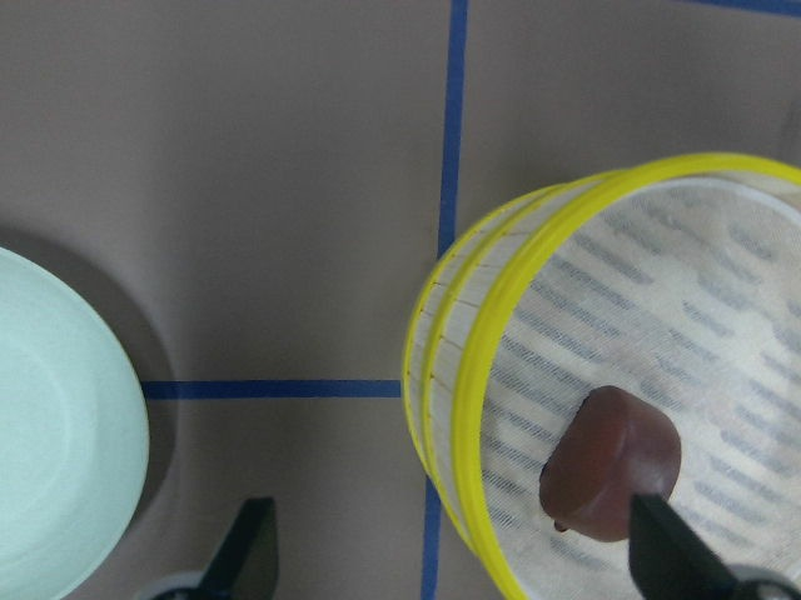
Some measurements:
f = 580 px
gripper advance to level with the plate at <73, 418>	14.2 cm.
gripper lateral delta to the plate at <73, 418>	Left 18.6 cm.
